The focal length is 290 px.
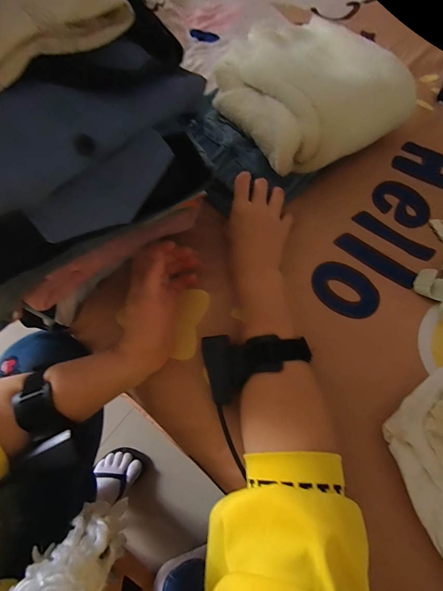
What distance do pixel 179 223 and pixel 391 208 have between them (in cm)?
30.5

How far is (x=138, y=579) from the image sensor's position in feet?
1.933

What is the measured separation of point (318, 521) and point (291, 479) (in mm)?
32

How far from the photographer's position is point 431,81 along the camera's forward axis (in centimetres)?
54.8

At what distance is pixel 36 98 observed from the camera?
0.207 meters

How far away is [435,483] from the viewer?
0.841 ft

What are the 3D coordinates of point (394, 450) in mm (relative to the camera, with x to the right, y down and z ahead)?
(159, 143, 271)

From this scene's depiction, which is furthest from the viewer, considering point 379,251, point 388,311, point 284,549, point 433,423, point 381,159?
point 381,159

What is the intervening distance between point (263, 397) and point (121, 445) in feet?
1.979

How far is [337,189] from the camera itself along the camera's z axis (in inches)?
16.81

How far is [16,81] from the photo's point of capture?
0.668 feet

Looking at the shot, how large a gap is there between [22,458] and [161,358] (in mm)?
165

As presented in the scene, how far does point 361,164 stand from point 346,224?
11.5 cm

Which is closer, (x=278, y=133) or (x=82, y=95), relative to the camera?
(x=82, y=95)

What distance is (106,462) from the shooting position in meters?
0.694

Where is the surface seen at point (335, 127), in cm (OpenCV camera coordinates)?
(14.2, -20.9, 36.6)

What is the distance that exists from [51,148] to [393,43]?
2.415ft

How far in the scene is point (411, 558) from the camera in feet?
0.808

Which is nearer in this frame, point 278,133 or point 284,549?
point 284,549

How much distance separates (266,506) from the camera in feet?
0.721

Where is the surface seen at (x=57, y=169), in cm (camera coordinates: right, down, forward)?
(-12.2, -9.4, 22.0)

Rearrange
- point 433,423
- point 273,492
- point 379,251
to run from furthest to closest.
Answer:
point 379,251 > point 433,423 > point 273,492

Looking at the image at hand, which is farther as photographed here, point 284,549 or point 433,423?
point 433,423
